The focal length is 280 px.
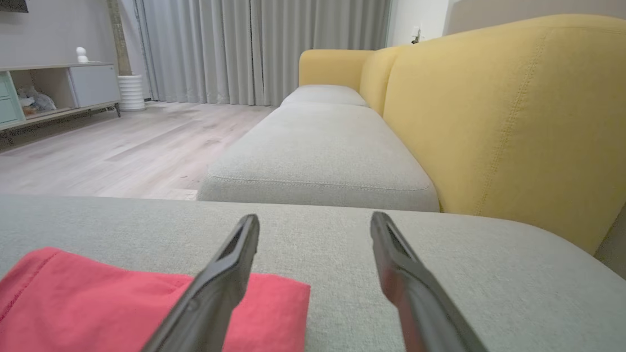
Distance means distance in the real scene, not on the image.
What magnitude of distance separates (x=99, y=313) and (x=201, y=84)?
3.848 metres

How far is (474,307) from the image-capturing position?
23.9 centimetres

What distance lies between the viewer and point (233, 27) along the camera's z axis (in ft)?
10.993

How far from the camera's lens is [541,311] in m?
0.240

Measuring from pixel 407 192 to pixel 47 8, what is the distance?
10.591ft

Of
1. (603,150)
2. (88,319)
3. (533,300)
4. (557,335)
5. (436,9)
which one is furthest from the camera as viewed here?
(436,9)

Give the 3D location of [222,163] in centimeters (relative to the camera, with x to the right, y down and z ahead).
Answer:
(-21.3, -2.8, 65.9)

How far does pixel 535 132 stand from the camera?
0.470m

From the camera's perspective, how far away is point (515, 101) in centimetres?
47.8

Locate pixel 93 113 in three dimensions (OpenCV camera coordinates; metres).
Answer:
(-2.238, -0.637, 2.820)

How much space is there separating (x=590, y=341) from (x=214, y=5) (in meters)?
3.935

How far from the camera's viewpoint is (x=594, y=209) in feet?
1.660

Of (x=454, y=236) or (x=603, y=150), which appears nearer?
(x=454, y=236)

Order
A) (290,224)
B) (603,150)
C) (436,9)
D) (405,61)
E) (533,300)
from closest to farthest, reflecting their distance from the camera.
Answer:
(533,300) < (290,224) < (603,150) < (405,61) < (436,9)

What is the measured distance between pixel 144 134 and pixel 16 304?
7.567 ft

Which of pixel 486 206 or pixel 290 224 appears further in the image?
pixel 486 206

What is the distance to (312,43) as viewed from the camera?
11.079 feet

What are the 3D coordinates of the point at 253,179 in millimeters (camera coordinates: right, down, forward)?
(-131, 8, 614)

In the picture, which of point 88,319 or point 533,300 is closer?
point 88,319

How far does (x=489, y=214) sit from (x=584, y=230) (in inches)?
7.49

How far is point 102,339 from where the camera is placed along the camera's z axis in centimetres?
15.2

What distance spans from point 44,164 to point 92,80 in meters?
1.126

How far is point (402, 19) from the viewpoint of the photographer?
8.342 feet
